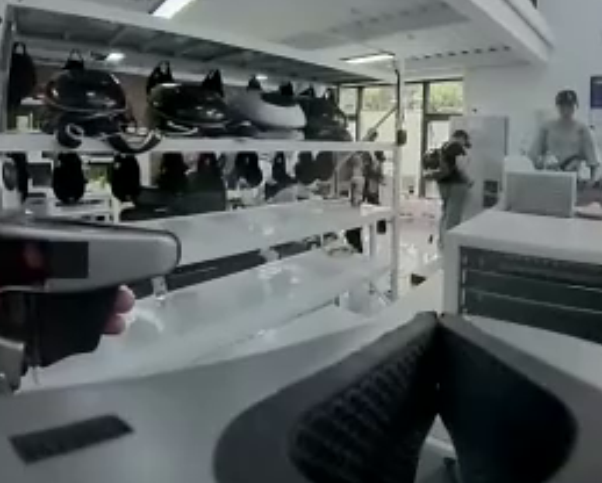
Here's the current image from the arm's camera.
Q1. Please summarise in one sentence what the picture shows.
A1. The picture shows a gripper's view of an indoor workspace with a white storage rack, a white cabinet and people in the background.

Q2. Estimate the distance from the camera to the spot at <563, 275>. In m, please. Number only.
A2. 0.53

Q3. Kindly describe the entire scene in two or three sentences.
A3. The view shows a bright indoor workspace with a white multi-tier rack whose upper level holds several dark items and one pale item, with more dark items hanging beneath it. Two people are visible in the background on the right, near a white cabinet and large windows. In the foreground there are dark gripper fingers, and part of another device with someone's fingertips beside it appears at the left edge.

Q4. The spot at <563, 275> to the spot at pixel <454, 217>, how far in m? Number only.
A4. 4.38

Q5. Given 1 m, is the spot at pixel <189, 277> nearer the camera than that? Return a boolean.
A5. False

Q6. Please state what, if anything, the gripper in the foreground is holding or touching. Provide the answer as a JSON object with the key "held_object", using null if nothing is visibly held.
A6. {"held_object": null}

